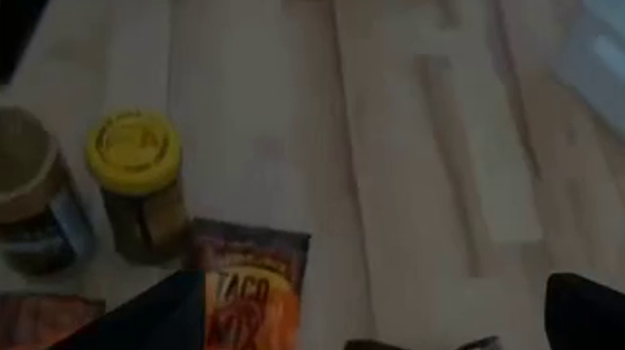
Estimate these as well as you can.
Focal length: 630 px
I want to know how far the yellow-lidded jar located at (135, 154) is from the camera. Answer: 0.323 m
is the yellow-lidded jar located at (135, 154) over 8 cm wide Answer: no
